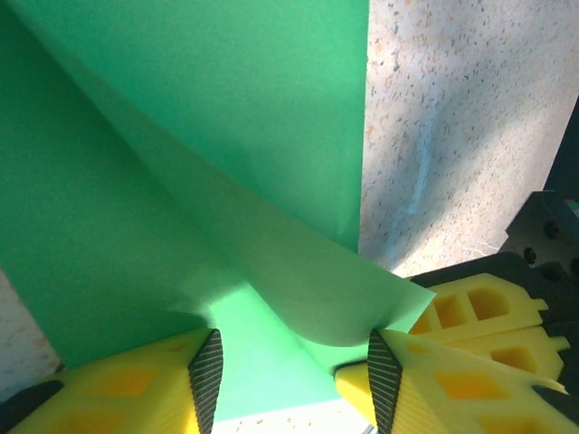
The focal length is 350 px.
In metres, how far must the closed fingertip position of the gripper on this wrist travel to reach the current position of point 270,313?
0.018

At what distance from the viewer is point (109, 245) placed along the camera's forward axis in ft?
0.215

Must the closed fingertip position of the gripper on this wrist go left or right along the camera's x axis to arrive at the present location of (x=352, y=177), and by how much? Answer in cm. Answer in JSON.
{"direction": "right", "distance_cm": 2.0}

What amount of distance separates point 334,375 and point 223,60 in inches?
4.29

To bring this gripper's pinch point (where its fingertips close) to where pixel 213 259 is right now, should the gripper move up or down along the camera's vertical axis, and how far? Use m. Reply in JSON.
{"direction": "up", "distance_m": 0.024}

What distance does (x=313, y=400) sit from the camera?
15.7cm

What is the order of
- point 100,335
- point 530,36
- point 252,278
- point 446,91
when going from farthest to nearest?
point 530,36
point 446,91
point 252,278
point 100,335

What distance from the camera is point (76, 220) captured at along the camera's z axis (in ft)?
0.196

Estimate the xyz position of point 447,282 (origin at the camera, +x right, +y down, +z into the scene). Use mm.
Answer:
(55, 23, 122)

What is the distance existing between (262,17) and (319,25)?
18 mm

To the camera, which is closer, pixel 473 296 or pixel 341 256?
pixel 341 256

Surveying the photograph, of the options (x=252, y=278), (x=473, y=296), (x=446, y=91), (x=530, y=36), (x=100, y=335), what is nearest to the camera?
(x=100, y=335)

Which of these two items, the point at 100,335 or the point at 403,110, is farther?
the point at 403,110

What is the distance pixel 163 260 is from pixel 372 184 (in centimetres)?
8.2

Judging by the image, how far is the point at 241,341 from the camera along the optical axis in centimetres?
10.4

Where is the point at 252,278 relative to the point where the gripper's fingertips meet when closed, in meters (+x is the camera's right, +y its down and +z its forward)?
(-0.011, -0.018, 0.001)

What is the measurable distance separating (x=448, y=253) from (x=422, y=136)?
120 mm

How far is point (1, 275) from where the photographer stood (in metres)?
0.054

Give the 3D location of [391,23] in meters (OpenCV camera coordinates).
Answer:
(0.031, -0.058, 0.105)

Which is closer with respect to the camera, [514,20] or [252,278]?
[252,278]

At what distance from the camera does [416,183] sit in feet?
0.518

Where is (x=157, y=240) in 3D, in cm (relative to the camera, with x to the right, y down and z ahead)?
(-2.7, 0.5, 7.3)

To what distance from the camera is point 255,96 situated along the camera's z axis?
7.8 centimetres

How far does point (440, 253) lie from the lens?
22.3 cm

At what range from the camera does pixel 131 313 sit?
0.074 meters

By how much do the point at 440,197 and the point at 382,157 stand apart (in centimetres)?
7.6
